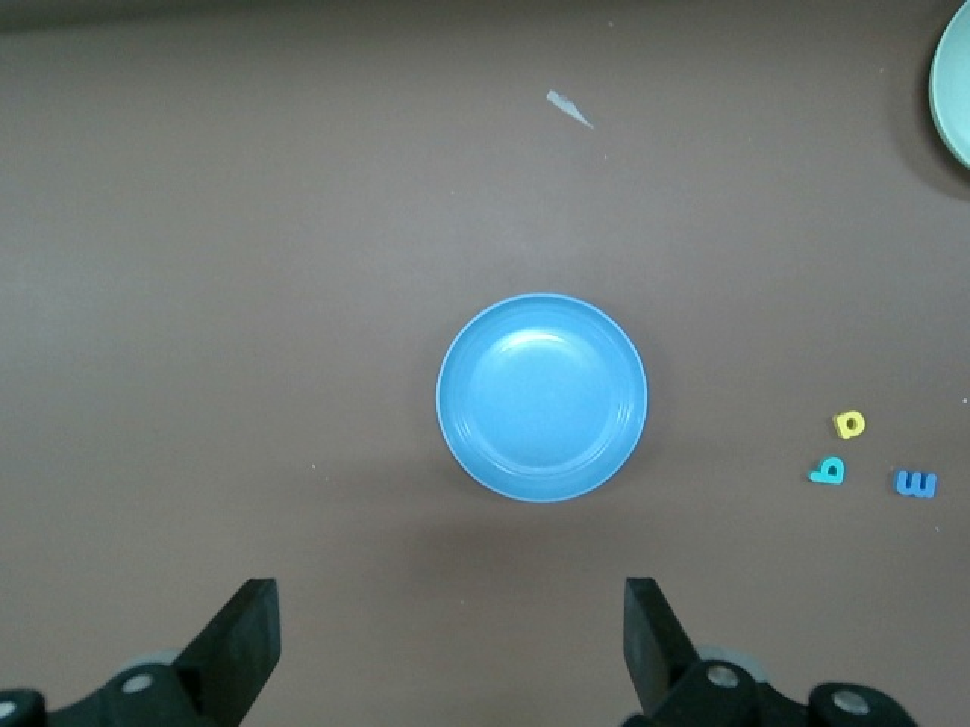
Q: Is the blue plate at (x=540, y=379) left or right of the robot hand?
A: Should be right.
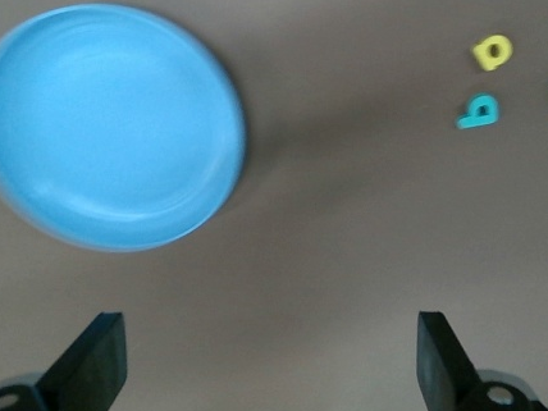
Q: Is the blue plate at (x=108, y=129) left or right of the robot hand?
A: Should be left.
